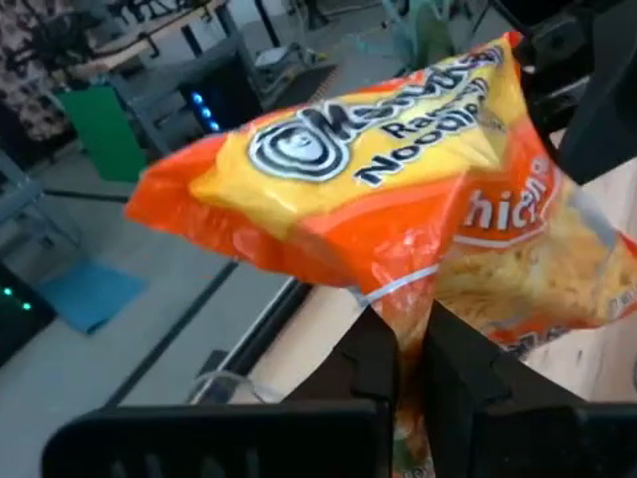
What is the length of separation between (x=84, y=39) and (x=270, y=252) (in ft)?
13.58

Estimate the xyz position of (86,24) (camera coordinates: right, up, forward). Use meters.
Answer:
(-1.808, 1.687, 3.581)

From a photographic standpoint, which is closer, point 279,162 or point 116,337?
point 279,162

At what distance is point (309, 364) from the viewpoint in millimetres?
474

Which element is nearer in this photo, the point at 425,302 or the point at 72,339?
the point at 425,302

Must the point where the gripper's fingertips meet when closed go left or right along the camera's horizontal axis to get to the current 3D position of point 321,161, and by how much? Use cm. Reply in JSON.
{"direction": "left", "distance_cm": 2.1}

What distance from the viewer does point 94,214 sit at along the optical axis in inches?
134.47

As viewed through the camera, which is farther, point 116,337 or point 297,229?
point 116,337

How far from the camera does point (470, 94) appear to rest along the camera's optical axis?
10.8 cm

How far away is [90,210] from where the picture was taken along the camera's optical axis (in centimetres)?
351.5

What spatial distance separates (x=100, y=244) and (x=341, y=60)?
2.70 meters

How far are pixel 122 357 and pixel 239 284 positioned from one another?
1.923 feet

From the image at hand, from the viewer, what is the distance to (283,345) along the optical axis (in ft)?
1.68

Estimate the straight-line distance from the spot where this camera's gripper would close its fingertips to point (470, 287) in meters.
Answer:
0.02

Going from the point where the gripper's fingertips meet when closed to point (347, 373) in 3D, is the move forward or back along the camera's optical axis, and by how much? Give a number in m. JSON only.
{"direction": "back", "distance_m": 0.041}

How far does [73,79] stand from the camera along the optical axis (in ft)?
11.40

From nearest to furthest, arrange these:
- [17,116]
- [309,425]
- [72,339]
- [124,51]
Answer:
[309,425], [72,339], [124,51], [17,116]

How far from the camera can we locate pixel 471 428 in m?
0.06

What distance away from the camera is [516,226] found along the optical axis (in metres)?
0.10

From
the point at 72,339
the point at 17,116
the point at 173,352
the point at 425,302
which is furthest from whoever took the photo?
the point at 17,116

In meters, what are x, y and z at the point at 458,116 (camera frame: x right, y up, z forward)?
(0.035, 0.030, 0.104)

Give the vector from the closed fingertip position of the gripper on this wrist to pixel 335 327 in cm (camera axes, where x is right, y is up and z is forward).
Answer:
(-0.2, -8.3, 39.5)

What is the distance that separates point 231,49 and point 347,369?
4.02 m

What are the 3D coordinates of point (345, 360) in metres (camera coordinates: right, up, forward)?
(0.005, -0.020, 0.071)

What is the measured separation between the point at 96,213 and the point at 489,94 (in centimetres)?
373.9

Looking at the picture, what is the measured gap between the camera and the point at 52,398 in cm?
193.9

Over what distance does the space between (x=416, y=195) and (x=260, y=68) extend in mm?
4563
